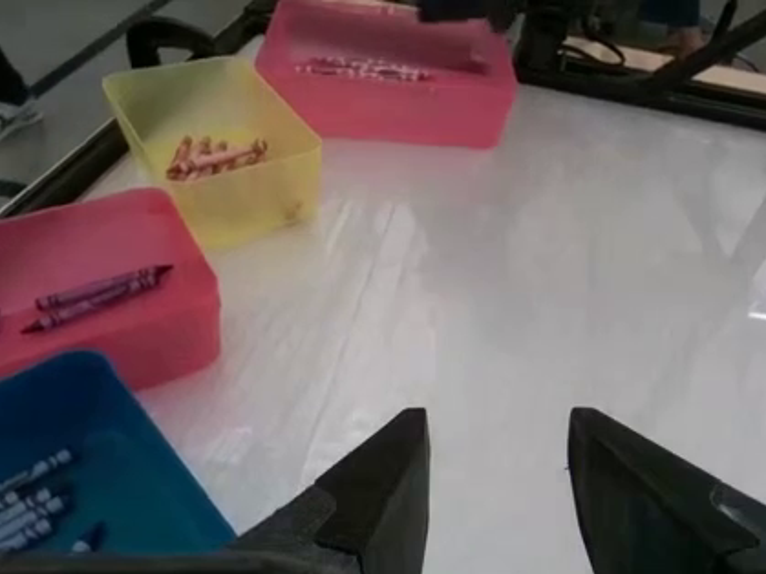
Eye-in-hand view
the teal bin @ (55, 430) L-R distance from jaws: Left: 226 mm
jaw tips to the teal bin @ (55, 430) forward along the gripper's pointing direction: 190 mm
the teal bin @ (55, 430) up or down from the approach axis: Down
